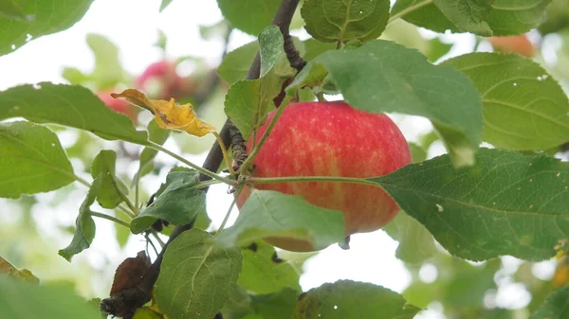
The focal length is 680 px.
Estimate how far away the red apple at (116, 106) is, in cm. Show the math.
Edge pixels: (97, 92), (136, 116)
True size: about 16.3 cm
Apparent size = sqrt((136 - 97)^2 + (116 - 92)^2) = 46 px
Depth = focal length * true size / apparent size = 680 * 16.3 / 46 = 241.0 cm
